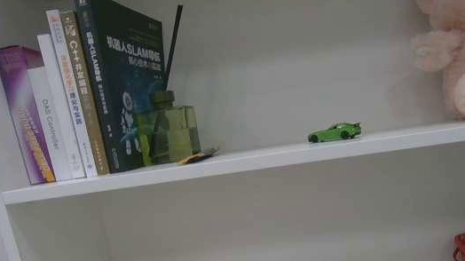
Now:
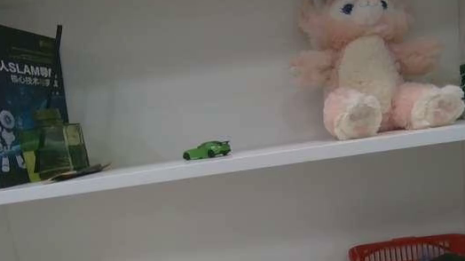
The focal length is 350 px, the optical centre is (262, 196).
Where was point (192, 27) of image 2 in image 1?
[300, 9]
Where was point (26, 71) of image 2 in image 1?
[138, 53]
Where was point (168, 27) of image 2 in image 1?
[275, 9]
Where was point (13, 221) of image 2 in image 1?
[105, 209]
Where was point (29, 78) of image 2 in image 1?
[141, 61]
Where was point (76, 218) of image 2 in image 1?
[170, 206]
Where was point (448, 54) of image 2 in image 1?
out of view
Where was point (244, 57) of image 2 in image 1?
[353, 40]
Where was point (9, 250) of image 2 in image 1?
[101, 239]
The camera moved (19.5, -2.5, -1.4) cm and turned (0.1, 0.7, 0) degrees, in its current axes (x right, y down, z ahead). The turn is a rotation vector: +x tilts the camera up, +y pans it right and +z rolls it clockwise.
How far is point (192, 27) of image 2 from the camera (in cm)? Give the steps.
Same point in image 1: (300, 9)
Lens distortion: small
With the camera's turn undone = (300, 9) rotated by (-0.1, -0.7, 0) degrees = (296, 10)
Shift in x = 296 - 192 = 104 px
Pixels from centre = 296 - 262 = 34 px
Depth = (focal length · move right - pixels from centre · move ahead) / shift = (350 · 19.5 - 34 · (-1.4)) / 104 = (6825 - (-47.6)) / 104 = 6872.6 / 104 = 66.1 cm
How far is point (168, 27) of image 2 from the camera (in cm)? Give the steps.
Same point in image 1: (275, 9)
Lens distortion: small
With the camera's turn undone = (275, 9) rotated by (-0.1, -0.7, 0) degrees = (271, 10)
Shift in x = 271 - 168 = 103 px
Pixels from centre = 271 - 262 = 9 px
Depth = (focal length · move right - pixels from centre · move ahead) / shift = (350 · 19.5 - 9 · (-1.4)) / 103 = (6825 - (-12.6)) / 103 = 6837.6 / 103 = 66.4 cm
